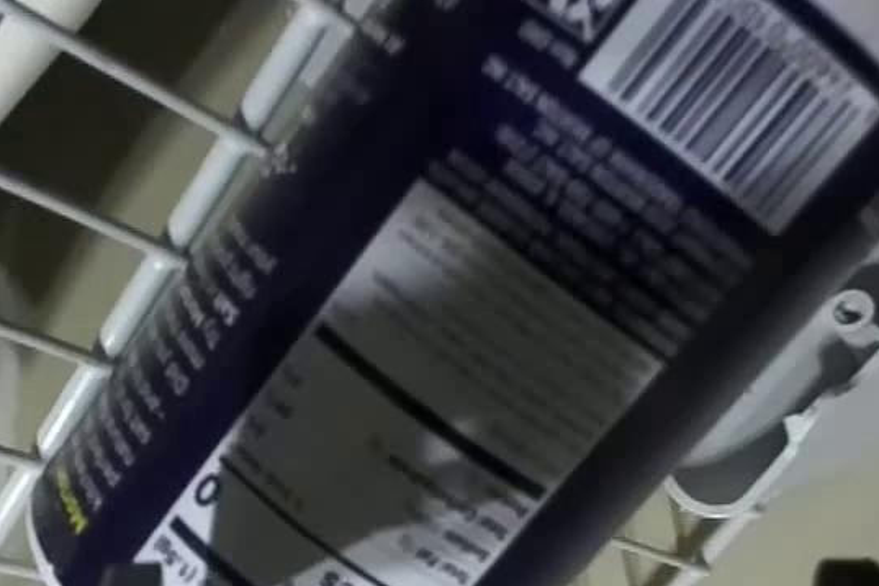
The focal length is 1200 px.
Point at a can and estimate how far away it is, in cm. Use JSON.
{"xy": [632, 115], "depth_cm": 14.9}
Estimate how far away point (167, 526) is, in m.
0.179
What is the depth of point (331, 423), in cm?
16.8
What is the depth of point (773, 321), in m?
0.163
